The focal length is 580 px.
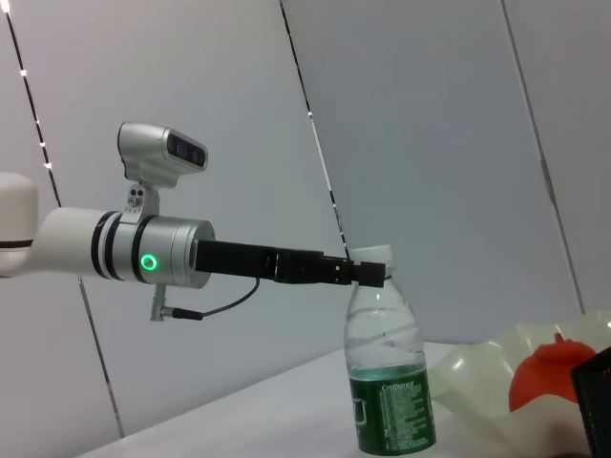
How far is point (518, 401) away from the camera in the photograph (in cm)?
43.3

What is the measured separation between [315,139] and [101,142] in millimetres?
338

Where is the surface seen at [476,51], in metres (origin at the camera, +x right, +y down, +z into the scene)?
(0.186, -0.202, 0.658)

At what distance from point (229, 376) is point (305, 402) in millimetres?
197

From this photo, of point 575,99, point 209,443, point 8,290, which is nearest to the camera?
point 575,99

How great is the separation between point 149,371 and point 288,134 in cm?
42.7

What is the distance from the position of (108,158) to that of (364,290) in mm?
539

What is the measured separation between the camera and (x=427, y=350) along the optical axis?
80.8 centimetres

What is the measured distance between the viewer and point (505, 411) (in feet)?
1.678

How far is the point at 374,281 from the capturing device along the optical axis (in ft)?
1.401

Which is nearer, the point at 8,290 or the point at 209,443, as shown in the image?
the point at 209,443

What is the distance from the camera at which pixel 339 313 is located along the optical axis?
37.88 inches

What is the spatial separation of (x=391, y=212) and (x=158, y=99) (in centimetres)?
38.5

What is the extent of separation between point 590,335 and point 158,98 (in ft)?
2.144

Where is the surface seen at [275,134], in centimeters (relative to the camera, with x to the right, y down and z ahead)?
(-5.9, -15.6, 94.1)

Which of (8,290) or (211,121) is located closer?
(8,290)

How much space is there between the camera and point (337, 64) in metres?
0.878

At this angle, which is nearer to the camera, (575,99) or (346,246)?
(575,99)

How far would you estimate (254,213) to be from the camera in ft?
3.000

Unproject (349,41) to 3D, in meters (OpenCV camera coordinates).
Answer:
(0.055, -0.273, 0.841)

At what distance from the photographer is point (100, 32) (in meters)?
0.838

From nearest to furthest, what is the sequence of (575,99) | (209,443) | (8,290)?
1. (575,99)
2. (209,443)
3. (8,290)

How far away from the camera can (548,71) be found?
59.0 centimetres
